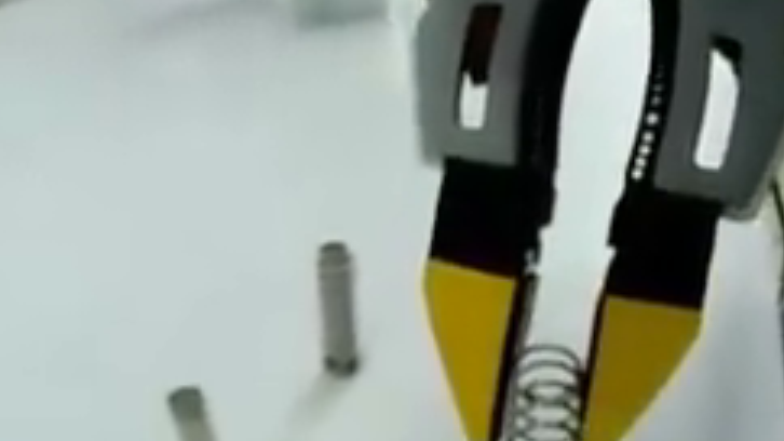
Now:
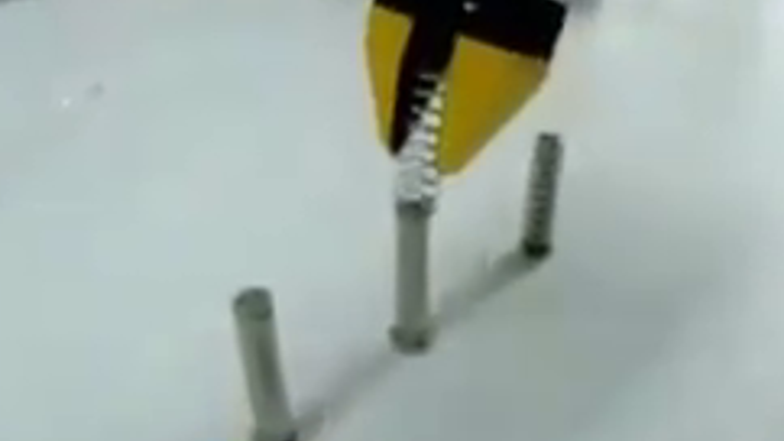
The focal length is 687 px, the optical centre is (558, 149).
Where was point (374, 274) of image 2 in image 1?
[167, 430]
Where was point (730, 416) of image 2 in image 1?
out of view
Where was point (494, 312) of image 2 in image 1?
out of view
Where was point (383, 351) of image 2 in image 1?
out of view
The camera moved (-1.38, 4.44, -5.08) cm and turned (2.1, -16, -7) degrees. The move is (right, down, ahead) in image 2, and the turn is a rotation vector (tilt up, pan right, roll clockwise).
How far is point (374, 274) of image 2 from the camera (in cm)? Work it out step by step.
Same point in image 1: (167, 430)
Lens distortion: too large to triangulate
Estimated depth ≈ 29.5 cm
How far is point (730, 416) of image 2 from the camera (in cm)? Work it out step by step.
Same point in image 1: out of view, so can't triangulate
Estimated depth ≈ 23.3 cm
